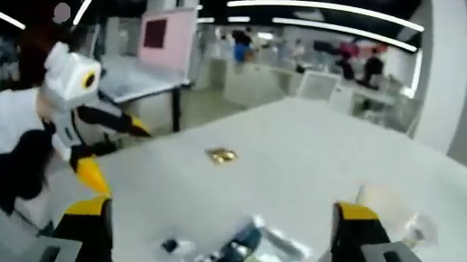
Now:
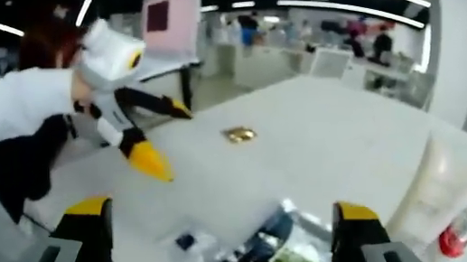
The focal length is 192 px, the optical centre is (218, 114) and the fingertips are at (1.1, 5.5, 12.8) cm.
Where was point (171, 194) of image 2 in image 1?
[158, 204]
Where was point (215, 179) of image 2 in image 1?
[198, 195]
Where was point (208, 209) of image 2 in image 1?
[190, 219]
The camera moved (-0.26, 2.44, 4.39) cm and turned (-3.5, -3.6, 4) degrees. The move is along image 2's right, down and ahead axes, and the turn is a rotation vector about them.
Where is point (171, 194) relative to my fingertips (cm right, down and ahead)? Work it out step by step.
In image 1: (158, 204)
Lens distortion: too large to triangulate
Estimated depth ≈ 26.3 cm
Right of the camera ≈ -7.1 cm
Down from the camera ≈ 12.1 cm
Offset = (right, down, depth) − fingertips = (-7.1, 12.1, 26.3) − (1.1, 5.5, 12.8) = (-8.2, 6.6, 13.5) cm
Between the fingers? no
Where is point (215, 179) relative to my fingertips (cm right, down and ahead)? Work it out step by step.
In image 1: (198, 195)
Lens distortion: small
Without the rotation = (198, 195) rotated by (3.5, 3.6, -4) degrees = (216, 182)
Shift in y = 182 − 179 = 3 px, too small to triangulate
Estimated depth ≈ 29.4 cm
Right of the camera ≈ -0.5 cm
Down from the camera ≈ 10.5 cm
Offset = (right, down, depth) − fingertips = (-0.5, 10.5, 29.4) − (1.1, 5.5, 12.8) = (-1.6, 5.0, 16.6) cm
Between the fingers? no
